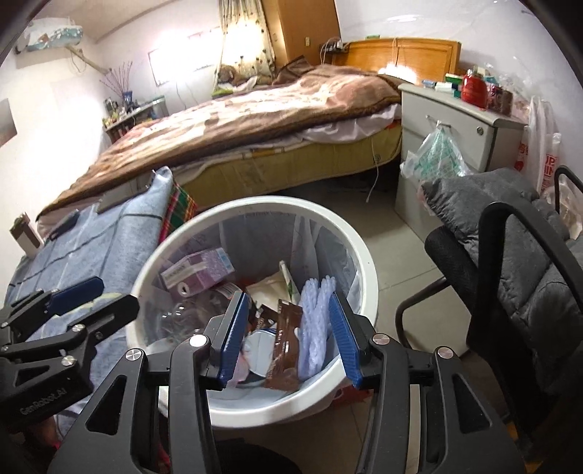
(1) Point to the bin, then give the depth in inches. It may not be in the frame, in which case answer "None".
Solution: [361, 255], 7.2 inches
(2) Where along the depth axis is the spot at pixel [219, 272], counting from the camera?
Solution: It's roughly 9.2 inches from the lens.
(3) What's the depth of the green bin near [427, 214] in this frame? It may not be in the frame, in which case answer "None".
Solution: None
